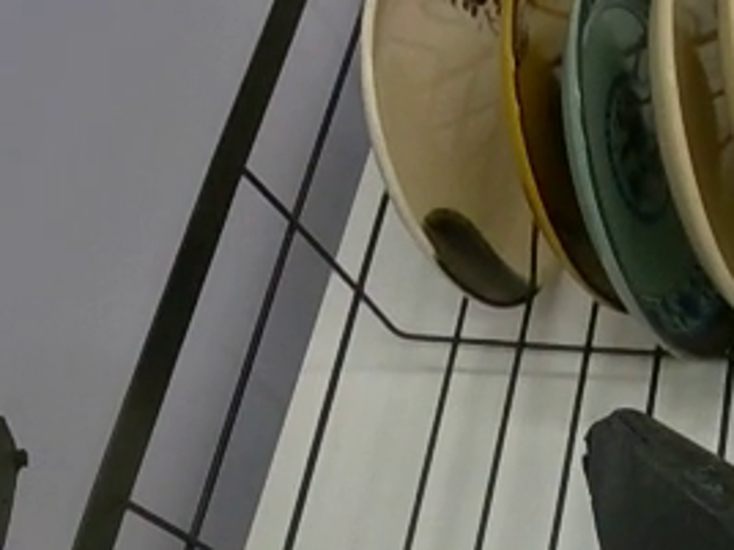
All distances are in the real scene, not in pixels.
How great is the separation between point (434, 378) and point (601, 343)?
69mm

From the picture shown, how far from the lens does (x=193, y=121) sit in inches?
17.88

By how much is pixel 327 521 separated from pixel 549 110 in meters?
0.189

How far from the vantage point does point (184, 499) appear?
1.507 feet

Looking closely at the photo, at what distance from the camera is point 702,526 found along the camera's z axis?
104 mm

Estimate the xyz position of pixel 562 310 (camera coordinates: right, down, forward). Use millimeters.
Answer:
(79, 15, 435)

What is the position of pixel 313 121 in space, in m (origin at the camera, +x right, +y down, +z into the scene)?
(-0.026, -0.075, 0.527)

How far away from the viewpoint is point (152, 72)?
431mm

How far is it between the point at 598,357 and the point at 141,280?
0.182 metres

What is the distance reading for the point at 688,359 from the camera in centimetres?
36.5

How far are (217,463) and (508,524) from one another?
0.110 m

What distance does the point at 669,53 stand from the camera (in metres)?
0.308

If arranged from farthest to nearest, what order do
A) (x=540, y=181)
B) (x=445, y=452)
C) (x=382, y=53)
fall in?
(x=445, y=452) → (x=382, y=53) → (x=540, y=181)

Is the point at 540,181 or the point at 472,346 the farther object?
the point at 472,346

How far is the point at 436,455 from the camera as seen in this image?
1.391 ft

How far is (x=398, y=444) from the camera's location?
0.433m

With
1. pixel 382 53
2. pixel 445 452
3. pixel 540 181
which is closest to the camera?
pixel 540 181

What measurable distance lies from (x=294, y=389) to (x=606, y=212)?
0.201m

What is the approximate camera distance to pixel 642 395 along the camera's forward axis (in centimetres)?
40.2

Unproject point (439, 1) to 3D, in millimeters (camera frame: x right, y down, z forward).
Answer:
(28, -106, 421)

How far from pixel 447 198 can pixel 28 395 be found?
6.61 inches

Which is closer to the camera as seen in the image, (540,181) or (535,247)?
(540,181)
